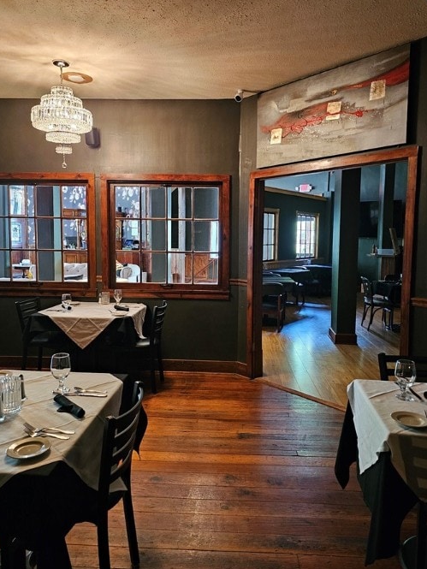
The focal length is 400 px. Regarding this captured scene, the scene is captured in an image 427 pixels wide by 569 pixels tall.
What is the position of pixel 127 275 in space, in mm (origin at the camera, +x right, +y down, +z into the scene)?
(-992, -110, 4593)

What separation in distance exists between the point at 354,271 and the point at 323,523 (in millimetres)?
4444

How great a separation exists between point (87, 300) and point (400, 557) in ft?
12.0

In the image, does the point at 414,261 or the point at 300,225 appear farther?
the point at 300,225

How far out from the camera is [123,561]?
187 centimetres

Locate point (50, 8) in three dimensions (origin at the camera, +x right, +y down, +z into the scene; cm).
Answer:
(-108, -183, 261)

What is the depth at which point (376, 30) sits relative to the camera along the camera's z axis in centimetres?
285

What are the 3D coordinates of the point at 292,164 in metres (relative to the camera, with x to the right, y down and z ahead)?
(0.76, -1.16, 3.83)

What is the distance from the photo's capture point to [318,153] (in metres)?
3.62

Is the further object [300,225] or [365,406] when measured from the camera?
[300,225]

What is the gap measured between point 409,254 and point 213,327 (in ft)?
7.22

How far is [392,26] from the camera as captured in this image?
110 inches

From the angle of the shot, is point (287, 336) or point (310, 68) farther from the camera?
point (287, 336)

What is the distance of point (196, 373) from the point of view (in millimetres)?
4491

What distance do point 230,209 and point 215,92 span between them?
1.20m

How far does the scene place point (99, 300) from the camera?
436 cm

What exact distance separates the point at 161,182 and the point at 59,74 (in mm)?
1395

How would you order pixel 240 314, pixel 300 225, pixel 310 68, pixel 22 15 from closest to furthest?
pixel 22 15 → pixel 310 68 → pixel 240 314 → pixel 300 225

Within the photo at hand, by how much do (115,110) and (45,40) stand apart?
1.31m

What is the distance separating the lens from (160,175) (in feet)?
14.2

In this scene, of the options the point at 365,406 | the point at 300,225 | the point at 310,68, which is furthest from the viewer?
the point at 300,225

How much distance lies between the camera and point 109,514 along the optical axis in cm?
219

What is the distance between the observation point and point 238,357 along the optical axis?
4.49 meters
